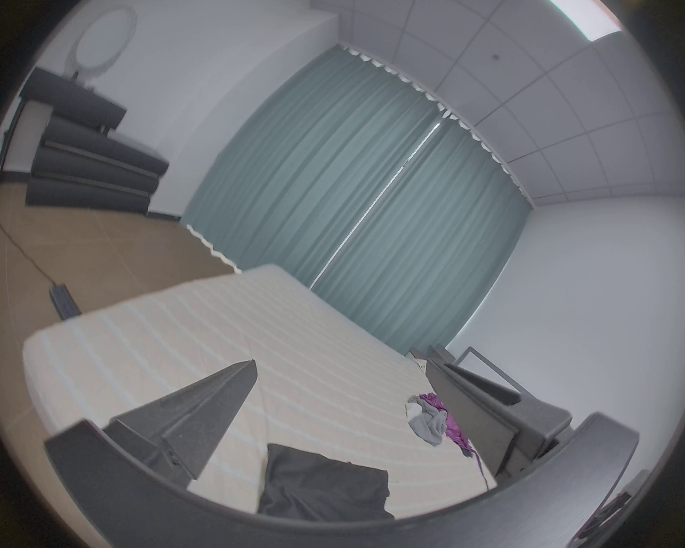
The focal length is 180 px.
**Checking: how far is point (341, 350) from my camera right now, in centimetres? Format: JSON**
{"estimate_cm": 91.3}

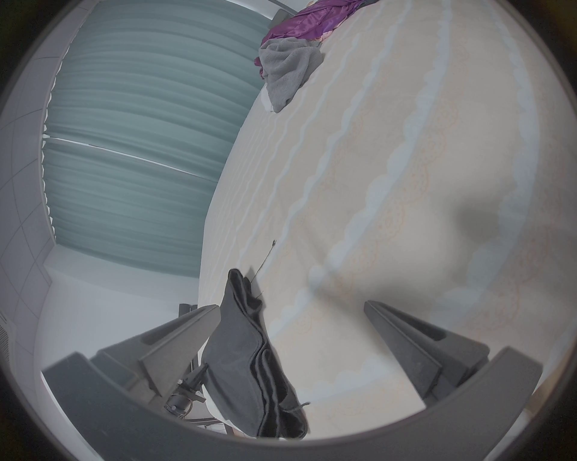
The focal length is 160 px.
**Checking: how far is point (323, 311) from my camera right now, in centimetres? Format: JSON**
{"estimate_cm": 11.1}

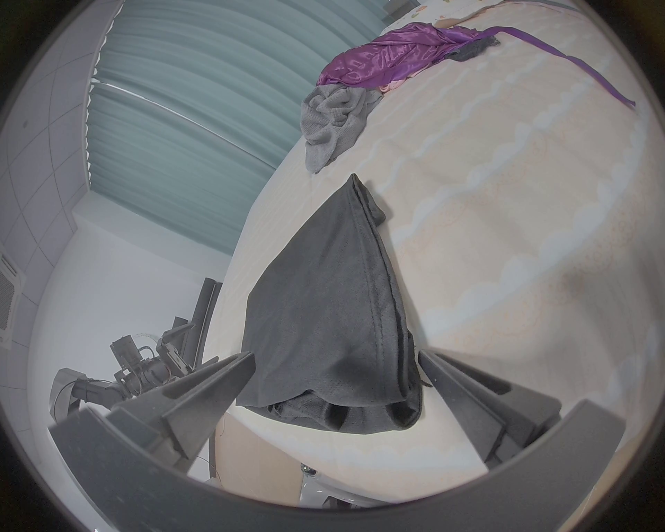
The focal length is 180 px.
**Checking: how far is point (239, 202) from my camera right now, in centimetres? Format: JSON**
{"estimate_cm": 179.8}

